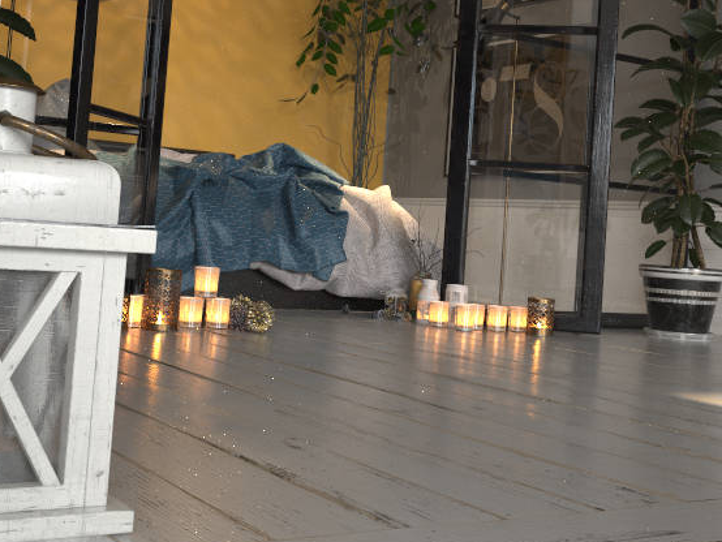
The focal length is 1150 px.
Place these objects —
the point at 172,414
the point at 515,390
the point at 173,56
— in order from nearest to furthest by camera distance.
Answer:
1. the point at 172,414
2. the point at 515,390
3. the point at 173,56

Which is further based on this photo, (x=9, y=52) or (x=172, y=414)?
(x=9, y=52)

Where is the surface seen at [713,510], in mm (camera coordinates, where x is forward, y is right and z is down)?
(1553, 468, 316)

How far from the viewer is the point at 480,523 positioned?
4.59 ft

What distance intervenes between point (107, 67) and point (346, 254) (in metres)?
1.57

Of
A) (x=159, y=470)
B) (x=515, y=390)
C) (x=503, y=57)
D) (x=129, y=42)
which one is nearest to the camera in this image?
(x=159, y=470)

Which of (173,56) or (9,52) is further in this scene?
(173,56)

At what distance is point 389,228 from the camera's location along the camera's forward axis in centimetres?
501

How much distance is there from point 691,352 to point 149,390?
2.41 m

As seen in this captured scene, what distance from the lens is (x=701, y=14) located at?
14.4 feet

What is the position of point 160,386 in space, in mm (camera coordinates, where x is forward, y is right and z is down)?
(2381, -406, 232)

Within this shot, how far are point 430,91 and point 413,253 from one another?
2.45 metres

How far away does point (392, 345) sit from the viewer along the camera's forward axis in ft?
11.8

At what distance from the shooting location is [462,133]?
4.64m

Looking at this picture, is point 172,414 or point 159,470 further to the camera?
point 172,414

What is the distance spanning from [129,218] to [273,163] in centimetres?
159

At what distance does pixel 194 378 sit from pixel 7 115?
1372 millimetres

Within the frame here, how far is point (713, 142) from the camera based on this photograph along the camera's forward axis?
4.38 meters

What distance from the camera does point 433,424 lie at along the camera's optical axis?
6.99 ft

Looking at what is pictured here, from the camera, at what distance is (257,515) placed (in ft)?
4.51

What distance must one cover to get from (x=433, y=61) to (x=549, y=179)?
2828 mm

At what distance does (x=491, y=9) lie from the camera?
15.2ft

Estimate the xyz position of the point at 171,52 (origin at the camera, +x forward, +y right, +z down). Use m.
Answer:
(6.79, -1.13, -1.30)
